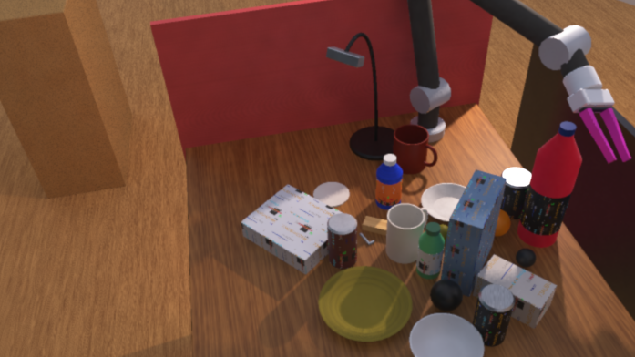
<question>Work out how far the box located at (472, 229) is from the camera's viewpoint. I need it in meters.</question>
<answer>1.14 meters.</answer>
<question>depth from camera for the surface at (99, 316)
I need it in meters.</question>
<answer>2.37 meters.</answer>
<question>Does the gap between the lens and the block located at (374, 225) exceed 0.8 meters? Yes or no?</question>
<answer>Yes.</answer>
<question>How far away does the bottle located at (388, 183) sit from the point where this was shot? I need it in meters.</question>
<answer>1.41 meters.</answer>
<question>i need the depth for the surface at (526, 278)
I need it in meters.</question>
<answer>1.21 meters.</answer>
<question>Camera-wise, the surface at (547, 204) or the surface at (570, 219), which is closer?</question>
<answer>The surface at (547, 204).</answer>
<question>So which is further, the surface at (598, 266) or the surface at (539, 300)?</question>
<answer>The surface at (598, 266).</answer>
